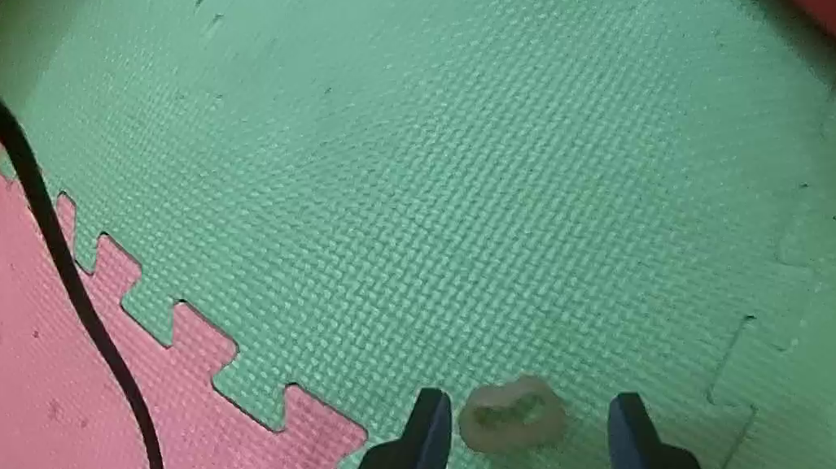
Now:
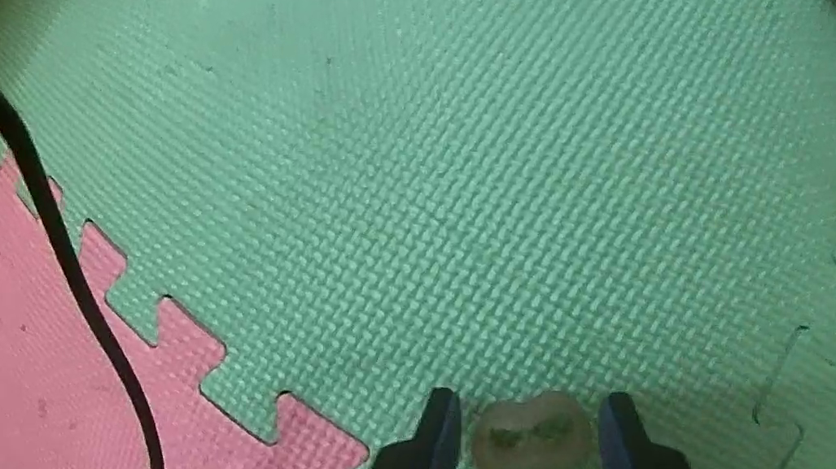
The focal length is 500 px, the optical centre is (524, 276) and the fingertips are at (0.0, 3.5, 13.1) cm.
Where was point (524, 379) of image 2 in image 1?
[502, 366]
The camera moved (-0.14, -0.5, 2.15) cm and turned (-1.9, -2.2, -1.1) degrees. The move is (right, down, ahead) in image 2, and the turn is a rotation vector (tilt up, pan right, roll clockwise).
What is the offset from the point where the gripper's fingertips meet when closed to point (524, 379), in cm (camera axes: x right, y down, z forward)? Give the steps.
In image 1: (502, 366)
Lens distortion: small
With the camera's turn undone = (502, 366) rotated by (1.9, 2.2, 1.1) degrees = (520, 349)
Parallax in y = 349 - 379 = -30 px
Pixels from centre = 349 - 276 = 73 px
Depth = (focal length × move down - pixels from centre × move ahead) / parallax = (500 × (-0.5) - 73 × 2.15) / (-30) = (-250 - 156.95) / (-30) = -406.95 / (-30) = 13.6 cm
Right of the camera = (x - centre x) × depth / focal length = (524 - 524) × 13.6 / 500 = 0.0 cm
Down from the camera = (y - centre y) × depth / focal length = (379 - 276) × 13.6 / 500 = 2.8 cm
Offset = (right, down, depth) - fingertips = (0.0, 2.8, 13.6) - (0.0, 3.5, 13.1) = (0.0, -0.7, 0.5) cm
Is that point where the fingertips would close? maybe
